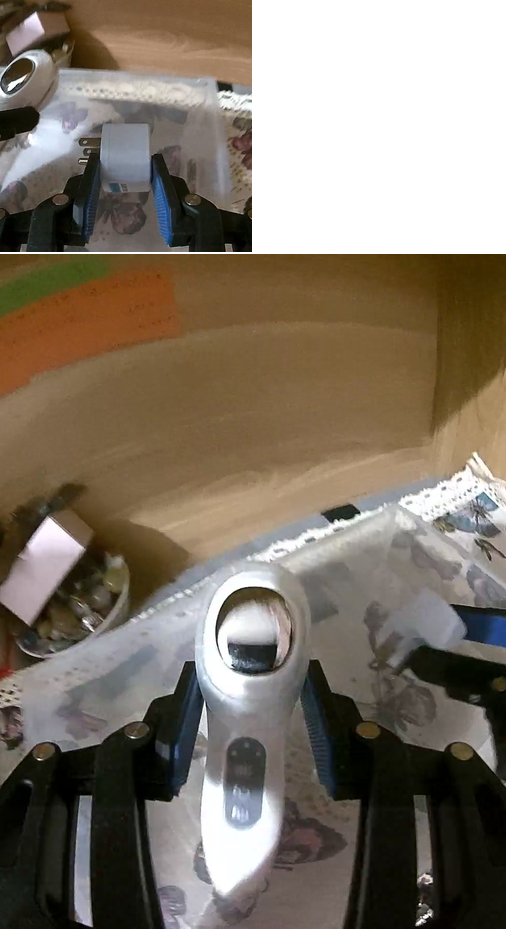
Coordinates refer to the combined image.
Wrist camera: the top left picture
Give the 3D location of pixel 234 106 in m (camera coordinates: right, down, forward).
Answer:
(0.136, -0.023, 0.238)

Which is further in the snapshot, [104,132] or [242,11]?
[242,11]

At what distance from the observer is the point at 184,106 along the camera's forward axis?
0.809 feet

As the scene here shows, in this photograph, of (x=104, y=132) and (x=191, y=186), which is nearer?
(x=104, y=132)

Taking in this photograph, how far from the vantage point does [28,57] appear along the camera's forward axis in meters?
0.134

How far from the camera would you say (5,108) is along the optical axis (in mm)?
128

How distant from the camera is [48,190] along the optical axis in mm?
182

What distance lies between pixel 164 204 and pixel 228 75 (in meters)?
0.275

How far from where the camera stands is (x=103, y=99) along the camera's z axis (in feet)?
0.860

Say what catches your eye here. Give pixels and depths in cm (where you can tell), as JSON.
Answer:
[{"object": "wooden shelf", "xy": [198, 4], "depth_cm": 23.0}, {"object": "clear plastic storage box", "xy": [198, 95]}, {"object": "white two-pronged plug adapter", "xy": [126, 156], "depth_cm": 11.4}]

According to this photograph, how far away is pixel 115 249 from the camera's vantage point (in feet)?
0.478

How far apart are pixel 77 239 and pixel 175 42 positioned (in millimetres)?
282

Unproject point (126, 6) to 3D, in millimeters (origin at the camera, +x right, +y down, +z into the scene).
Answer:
(0, -167, 258)

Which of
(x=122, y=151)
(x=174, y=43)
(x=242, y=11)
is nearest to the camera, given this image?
(x=122, y=151)

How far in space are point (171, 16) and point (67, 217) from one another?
271mm

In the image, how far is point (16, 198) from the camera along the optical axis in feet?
0.571

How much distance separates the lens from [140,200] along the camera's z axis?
0.570 ft
